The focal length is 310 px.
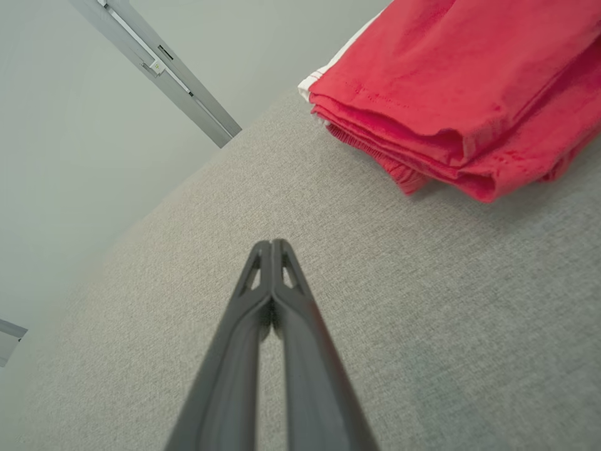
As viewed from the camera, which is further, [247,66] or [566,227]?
[247,66]

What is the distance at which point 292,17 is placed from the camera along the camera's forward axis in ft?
1.916

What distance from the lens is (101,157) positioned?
62.6 centimetres

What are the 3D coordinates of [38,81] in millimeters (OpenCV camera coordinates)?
(-491, -273, 505)

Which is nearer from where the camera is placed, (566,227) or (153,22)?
(566,227)

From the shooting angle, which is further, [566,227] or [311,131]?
[311,131]

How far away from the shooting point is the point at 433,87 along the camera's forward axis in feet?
0.550

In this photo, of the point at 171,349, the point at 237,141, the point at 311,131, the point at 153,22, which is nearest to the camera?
the point at 171,349

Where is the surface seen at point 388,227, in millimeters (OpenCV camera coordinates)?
(53, 1, 196)

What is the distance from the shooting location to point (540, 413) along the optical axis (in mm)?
124

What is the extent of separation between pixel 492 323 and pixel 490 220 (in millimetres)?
53

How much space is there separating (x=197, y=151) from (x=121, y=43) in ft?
0.836

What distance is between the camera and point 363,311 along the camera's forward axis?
0.177m

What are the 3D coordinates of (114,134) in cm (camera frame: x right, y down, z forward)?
(-39.7, -19.6, 60.8)

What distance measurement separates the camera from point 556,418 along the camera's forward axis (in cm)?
12.1

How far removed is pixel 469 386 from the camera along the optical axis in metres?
0.138

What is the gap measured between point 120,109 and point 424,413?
0.692 metres

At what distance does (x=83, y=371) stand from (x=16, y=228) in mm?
601

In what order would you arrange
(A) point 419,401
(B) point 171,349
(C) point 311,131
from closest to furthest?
(A) point 419,401
(B) point 171,349
(C) point 311,131

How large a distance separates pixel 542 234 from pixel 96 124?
28.36 inches

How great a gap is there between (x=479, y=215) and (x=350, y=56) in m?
0.125

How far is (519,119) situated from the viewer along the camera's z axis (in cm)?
14.2

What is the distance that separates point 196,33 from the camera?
551 millimetres
